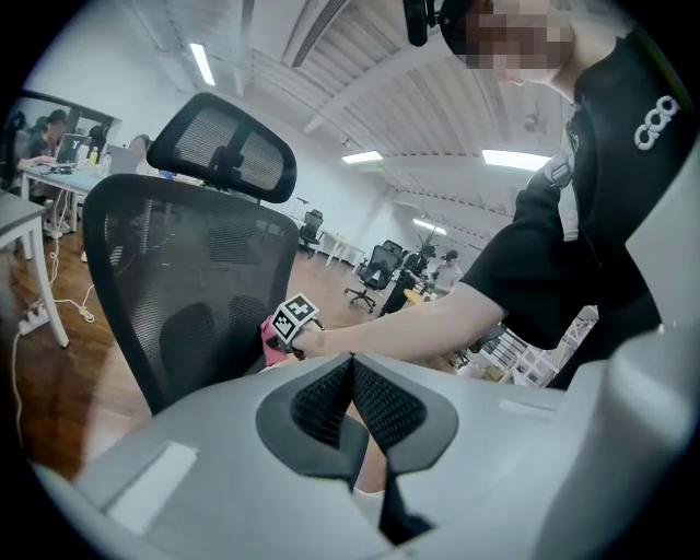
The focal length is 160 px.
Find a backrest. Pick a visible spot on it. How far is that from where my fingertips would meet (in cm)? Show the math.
Where the fingertips would meet: at (363, 351), depth: about 11.0 cm
Backrest: at (383, 261), depth: about 248.7 cm
Ahead = object depth - fingertip depth = 248.7 - 11.0 = 237.7 cm
Right of the fingertips: about 46.3 cm
Down from the fingertips: about -26.2 cm
Total distance = sqrt(ahead^2 + right^2 + down^2) = sqrt(237.7^2 + 46.3^2 + (-26.2)^2) = 243.6 cm
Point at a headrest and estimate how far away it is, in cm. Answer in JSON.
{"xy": [236, 156], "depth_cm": 25.1}
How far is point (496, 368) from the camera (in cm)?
227.1
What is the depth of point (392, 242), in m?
2.394
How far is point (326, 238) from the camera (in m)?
4.299
